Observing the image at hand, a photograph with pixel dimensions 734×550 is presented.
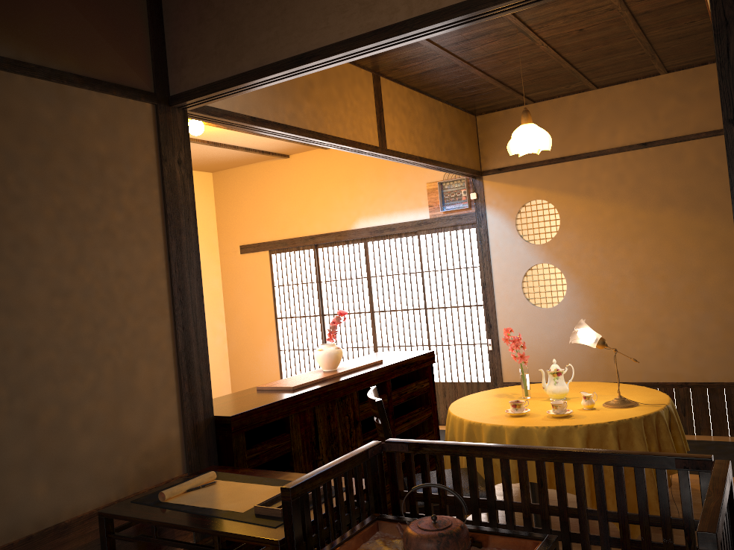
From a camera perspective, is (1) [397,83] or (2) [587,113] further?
(2) [587,113]

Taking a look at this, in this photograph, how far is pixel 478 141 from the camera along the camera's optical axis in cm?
639

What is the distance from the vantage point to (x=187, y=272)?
3.10 meters

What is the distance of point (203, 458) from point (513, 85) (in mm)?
3936

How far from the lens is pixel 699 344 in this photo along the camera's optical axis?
5.47 metres

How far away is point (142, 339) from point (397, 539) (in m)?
1.40

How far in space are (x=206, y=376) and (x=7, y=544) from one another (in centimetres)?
106

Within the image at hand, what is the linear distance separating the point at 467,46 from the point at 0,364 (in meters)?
3.40

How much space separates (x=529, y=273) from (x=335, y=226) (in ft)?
7.62

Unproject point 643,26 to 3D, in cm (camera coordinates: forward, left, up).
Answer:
(433, -183, 165)

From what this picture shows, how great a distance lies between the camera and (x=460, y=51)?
4503mm

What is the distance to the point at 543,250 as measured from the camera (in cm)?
612

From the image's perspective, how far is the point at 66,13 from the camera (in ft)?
8.77

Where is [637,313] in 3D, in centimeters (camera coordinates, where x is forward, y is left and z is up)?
(571, -234, -33)

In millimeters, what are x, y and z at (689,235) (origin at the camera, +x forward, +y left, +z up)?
(5467, -2681, 326)

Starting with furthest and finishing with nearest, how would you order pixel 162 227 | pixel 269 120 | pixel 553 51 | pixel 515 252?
pixel 515 252, pixel 553 51, pixel 269 120, pixel 162 227

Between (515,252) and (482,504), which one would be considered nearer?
(482,504)

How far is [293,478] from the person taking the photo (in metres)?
2.69

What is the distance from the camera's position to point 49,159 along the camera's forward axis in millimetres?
2564

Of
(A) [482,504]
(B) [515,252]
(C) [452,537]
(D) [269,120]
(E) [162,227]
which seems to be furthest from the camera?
(B) [515,252]

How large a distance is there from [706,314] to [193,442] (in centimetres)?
433

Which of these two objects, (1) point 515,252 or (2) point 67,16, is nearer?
(2) point 67,16

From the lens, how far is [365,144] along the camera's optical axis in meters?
4.56
